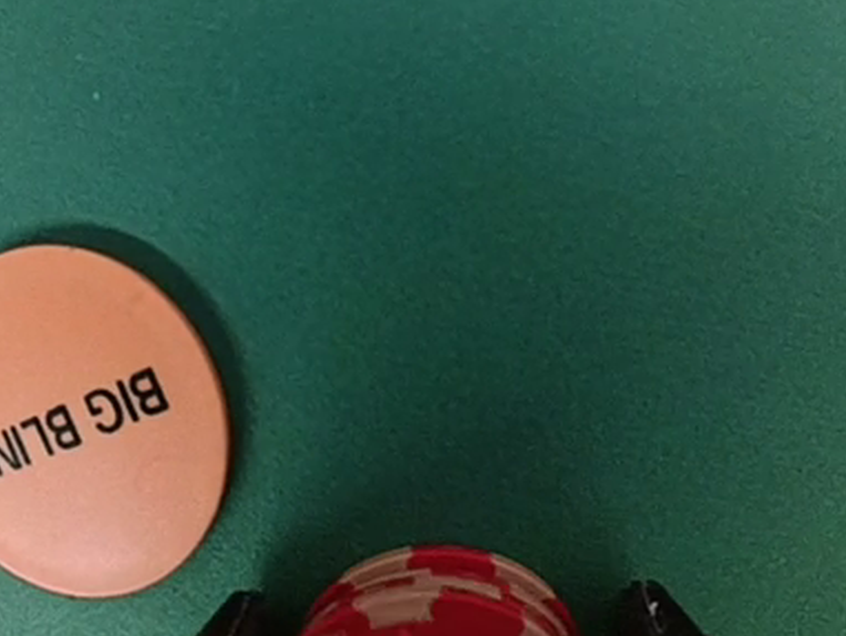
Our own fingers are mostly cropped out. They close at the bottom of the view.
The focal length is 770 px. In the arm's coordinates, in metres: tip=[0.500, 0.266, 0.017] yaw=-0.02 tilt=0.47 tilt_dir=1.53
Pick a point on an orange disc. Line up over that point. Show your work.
Orange disc: pixel (69, 402)
Spot straight below the gripper: (446, 629)
Gap right in the picture ≈ -0.050 m
Gap up in the picture ≈ 0.032 m
Picture right, in the arm's axes = (cos(yaw), sin(yaw)) = (cos(-0.02), sin(-0.02)) = (1.000, -0.020)
Picture up, in the arm's axes = (-sin(yaw), cos(yaw)) = (0.020, 1.000)
Move = gap right × picture right + gap up × picture up = -0.050 × (1.000, -0.020) + 0.032 × (0.020, 1.000) = (-0.049, 0.033) m
Target = tip + move = (0.500, 0.266) + (-0.049, 0.033) = (0.451, 0.299) m
Length of the move = √((-0.049)² + 0.033²) = 0.059 m
Lined up already (within 0.02 m)? 0.059 ≥ 0.02, so no
